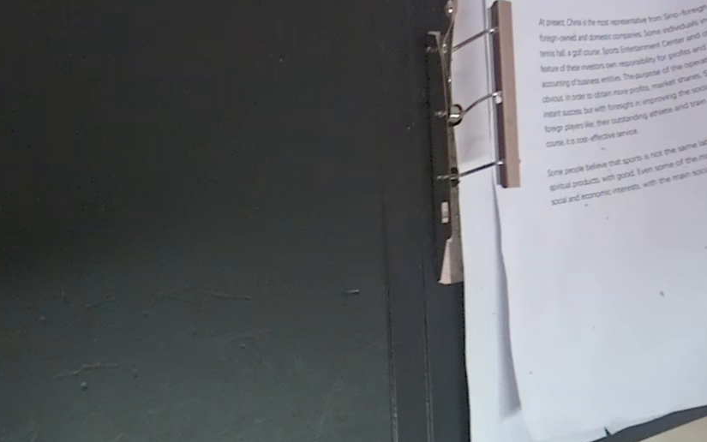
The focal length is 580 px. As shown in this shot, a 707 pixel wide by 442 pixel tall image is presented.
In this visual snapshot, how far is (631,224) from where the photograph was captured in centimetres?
33.1

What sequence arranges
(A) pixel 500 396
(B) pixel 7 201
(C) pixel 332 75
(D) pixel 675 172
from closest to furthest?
(B) pixel 7 201 < (C) pixel 332 75 < (A) pixel 500 396 < (D) pixel 675 172

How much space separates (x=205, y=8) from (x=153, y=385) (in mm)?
124

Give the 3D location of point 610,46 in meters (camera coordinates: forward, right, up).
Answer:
(0.323, 0.124, 0.077)

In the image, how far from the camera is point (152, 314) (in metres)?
0.191

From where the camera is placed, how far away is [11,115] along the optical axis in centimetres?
17.0

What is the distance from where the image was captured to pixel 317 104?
0.754ft

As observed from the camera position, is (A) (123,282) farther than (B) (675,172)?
No

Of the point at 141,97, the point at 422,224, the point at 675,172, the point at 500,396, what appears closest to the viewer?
the point at 141,97

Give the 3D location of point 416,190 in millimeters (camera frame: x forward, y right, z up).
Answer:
(256, 24, 10)

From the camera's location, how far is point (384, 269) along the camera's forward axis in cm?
24.5

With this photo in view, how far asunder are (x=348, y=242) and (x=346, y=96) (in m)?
0.053

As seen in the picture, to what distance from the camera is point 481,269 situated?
273 mm

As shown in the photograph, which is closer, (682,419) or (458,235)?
(458,235)

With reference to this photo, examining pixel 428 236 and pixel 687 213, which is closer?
pixel 428 236

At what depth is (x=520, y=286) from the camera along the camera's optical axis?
11.31 inches

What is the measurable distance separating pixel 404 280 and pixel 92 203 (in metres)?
0.130

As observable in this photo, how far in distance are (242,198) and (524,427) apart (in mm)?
180

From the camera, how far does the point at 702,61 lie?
363mm

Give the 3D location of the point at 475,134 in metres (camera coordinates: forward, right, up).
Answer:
(0.272, 0.051, 0.033)

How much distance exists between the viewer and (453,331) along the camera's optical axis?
0.265 metres

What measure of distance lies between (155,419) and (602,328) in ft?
0.779

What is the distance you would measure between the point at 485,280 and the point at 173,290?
146mm
